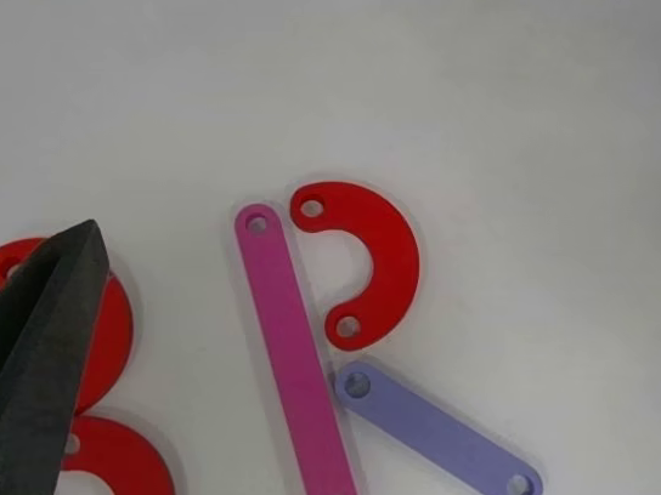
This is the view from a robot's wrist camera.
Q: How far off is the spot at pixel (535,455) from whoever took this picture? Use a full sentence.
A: Measured from the camera, the spot at pixel (535,455) is 29.3 cm away.
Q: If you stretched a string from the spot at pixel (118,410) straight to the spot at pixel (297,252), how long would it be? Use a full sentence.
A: A straight line from the spot at pixel (118,410) to the spot at pixel (297,252) would be 9.2 cm long.
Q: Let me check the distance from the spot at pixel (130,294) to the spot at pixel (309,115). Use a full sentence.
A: The real-world distance between the spot at pixel (130,294) and the spot at pixel (309,115) is approximately 10.5 cm.
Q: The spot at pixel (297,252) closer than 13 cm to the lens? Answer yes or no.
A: No.
